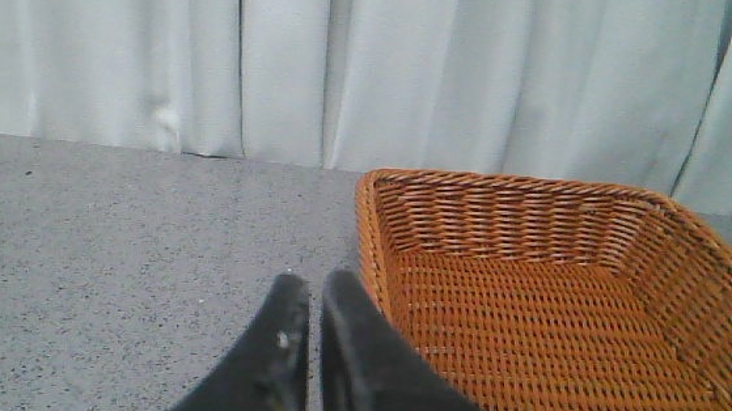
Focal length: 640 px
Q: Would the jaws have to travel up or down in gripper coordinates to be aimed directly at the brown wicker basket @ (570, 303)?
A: down
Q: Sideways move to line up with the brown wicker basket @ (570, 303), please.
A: 17.9 cm to the right
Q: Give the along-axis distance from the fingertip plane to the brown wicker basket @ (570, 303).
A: 28.2 cm
